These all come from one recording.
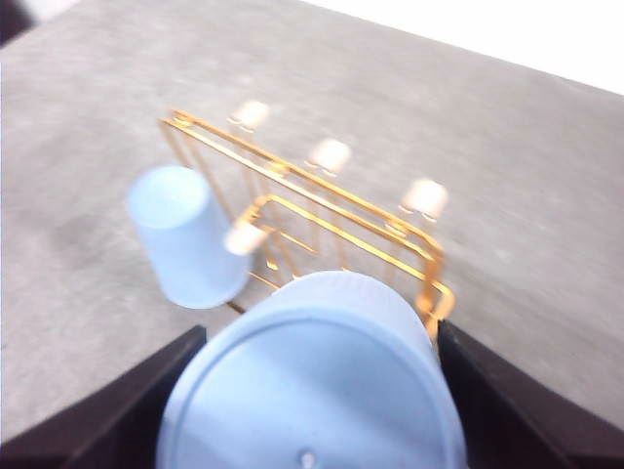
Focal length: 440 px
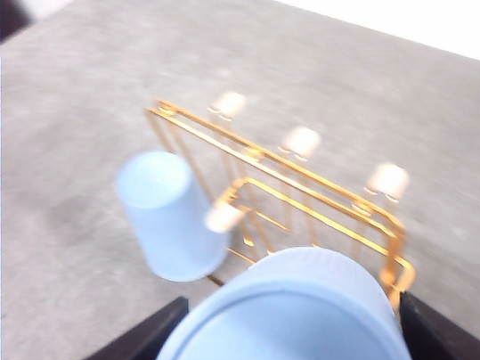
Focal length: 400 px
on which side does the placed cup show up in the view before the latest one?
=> left
